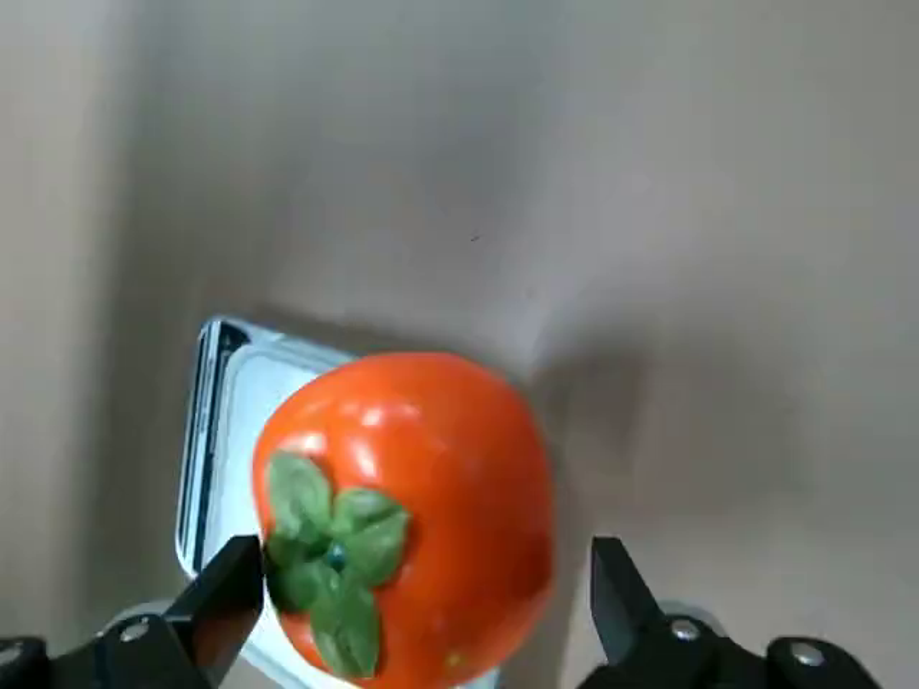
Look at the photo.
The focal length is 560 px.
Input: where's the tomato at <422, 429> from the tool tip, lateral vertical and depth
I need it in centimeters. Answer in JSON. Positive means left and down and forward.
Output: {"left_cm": 0.0, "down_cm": -3.8, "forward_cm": -2.2}
